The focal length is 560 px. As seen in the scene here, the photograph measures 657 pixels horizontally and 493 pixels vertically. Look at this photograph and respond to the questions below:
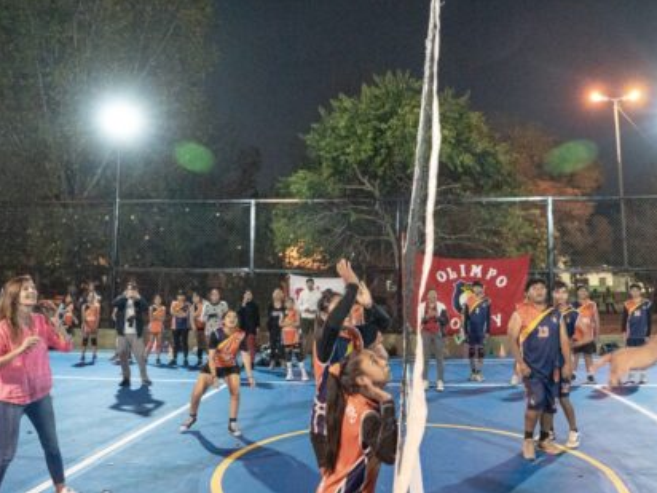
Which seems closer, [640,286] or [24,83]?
[640,286]

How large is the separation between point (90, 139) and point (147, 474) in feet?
61.4

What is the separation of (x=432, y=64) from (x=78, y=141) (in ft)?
73.7

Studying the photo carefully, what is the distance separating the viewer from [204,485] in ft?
20.4

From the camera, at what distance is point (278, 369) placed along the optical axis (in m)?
15.3

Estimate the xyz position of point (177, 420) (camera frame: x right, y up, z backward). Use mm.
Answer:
(-2447, -2850, -9292)

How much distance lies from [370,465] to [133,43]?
22.8 metres

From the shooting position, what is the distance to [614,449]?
7.36 metres

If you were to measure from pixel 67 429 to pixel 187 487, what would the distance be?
3574 millimetres

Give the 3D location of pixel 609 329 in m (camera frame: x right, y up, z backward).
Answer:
(15.30, -4.49, -29.43)

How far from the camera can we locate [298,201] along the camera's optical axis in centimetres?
1663

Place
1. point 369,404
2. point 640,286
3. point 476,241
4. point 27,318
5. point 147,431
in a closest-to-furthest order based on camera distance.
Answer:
point 369,404, point 27,318, point 147,431, point 640,286, point 476,241

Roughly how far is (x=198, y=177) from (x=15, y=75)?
942 cm

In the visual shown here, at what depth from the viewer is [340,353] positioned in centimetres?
654

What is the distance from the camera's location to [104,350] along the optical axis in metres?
18.9

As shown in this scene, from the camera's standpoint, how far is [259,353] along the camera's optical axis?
58.0 ft

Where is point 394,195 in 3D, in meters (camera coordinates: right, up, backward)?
(2.46, 1.86, -20.18)

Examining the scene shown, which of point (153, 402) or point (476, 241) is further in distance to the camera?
point (476, 241)

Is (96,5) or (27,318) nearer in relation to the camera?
(27,318)

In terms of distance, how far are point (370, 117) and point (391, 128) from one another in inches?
38.6

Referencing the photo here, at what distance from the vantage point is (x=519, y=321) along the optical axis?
7.66 m

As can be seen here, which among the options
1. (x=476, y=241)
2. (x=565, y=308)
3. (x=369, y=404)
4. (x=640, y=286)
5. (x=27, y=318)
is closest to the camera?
(x=369, y=404)

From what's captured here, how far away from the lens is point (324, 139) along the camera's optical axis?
69.4 feet
